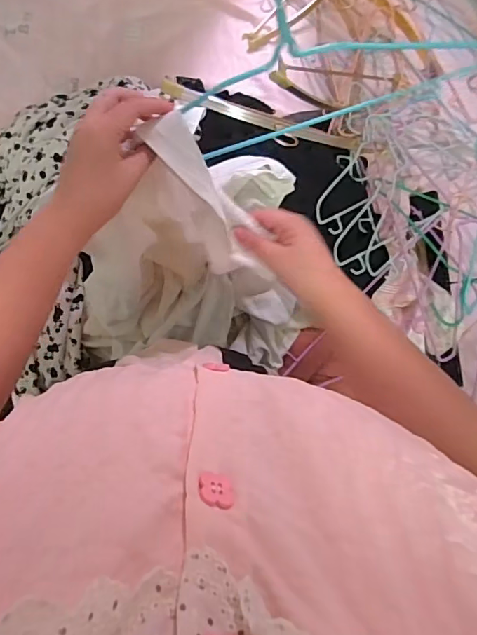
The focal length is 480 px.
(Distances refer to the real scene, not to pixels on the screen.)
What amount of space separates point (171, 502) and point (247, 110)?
796mm

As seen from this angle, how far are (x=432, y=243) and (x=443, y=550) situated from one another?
0.740m

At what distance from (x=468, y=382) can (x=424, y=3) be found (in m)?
0.762

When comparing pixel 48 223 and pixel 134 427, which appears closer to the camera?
pixel 134 427

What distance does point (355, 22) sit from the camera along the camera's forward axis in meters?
0.985

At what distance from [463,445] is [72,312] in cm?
54.7

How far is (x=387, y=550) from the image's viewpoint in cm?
22.2

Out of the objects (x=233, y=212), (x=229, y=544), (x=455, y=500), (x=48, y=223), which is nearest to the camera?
(x=229, y=544)

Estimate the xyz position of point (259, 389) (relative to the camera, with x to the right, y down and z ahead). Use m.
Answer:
(0.008, 0.037, 0.284)

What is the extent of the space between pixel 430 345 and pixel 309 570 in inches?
29.02

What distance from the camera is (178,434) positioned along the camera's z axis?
0.241 metres

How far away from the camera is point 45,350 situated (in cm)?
72.1

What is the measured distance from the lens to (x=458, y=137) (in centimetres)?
97.3

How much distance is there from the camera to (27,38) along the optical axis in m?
0.890

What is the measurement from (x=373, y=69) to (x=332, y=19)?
0.486 ft

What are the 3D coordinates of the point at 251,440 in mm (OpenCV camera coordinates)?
(3, 57, 252)

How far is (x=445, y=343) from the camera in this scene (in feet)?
2.869

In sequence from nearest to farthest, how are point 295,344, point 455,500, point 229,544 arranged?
point 229,544, point 455,500, point 295,344

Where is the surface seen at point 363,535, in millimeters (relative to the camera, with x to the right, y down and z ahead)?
(47, 86, 225)

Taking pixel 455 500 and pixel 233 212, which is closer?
pixel 455 500

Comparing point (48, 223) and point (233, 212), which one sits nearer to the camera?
point (48, 223)

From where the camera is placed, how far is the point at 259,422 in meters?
0.263

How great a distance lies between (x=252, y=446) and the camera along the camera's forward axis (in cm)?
24.9
